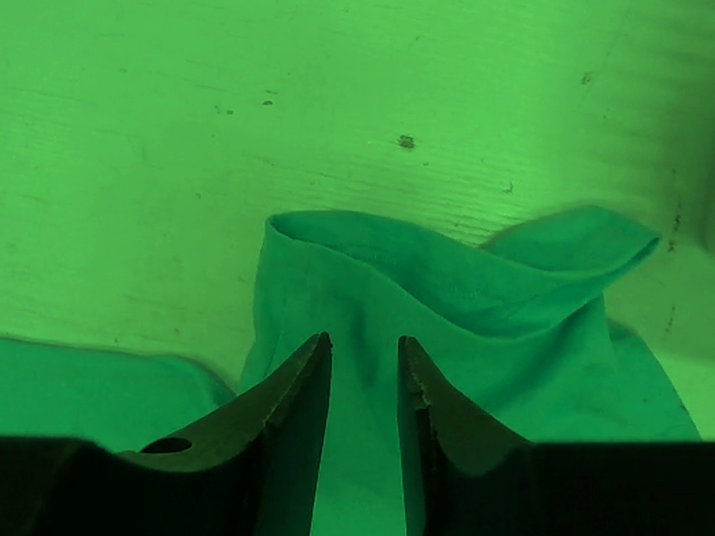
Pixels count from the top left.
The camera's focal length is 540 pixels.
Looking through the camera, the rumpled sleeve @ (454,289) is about twenty centimetres away.
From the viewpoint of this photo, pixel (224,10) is twenty-one centimetres away.
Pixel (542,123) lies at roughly twenty-one centimetres from the camera.
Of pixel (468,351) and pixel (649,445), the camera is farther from pixel (468,351).
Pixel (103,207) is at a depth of twenty-two centimetres.
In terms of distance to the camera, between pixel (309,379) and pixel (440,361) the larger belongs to pixel (440,361).
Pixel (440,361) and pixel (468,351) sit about one centimetre from each other.
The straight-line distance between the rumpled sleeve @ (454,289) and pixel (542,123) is seven centimetres.
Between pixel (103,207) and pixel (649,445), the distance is twenty-two centimetres.
